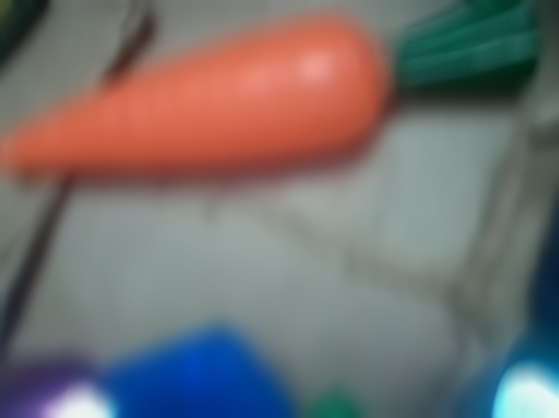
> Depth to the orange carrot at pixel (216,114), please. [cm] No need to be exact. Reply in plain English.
Measured from the camera, the orange carrot at pixel (216,114) is 10 cm away.
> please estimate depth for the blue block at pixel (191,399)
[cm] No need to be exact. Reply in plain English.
The blue block at pixel (191,399) is at a depth of 10 cm.
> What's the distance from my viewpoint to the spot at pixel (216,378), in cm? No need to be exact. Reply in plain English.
The spot at pixel (216,378) sits 10 cm from the camera.
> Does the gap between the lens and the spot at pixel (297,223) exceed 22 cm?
Nope
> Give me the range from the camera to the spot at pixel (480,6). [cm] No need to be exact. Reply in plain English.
By my estimate, the spot at pixel (480,6) is 10 cm from the camera.
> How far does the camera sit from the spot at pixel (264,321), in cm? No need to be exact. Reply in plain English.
Seen from the camera, the spot at pixel (264,321) lies at a depth of 11 cm.
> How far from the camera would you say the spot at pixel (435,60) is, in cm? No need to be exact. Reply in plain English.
The estimated depth of the spot at pixel (435,60) from the camera is 10 cm.
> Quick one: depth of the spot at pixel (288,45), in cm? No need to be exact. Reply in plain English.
From where the picture was taken, the spot at pixel (288,45) is about 10 cm away.
